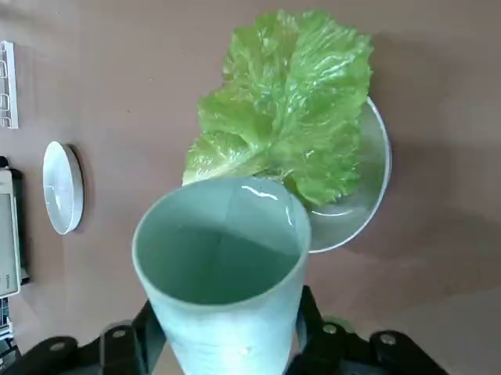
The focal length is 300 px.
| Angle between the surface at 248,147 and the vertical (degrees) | 53 |
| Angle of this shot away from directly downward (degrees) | 41 |
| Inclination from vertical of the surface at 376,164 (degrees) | 74 |
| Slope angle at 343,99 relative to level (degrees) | 10 |
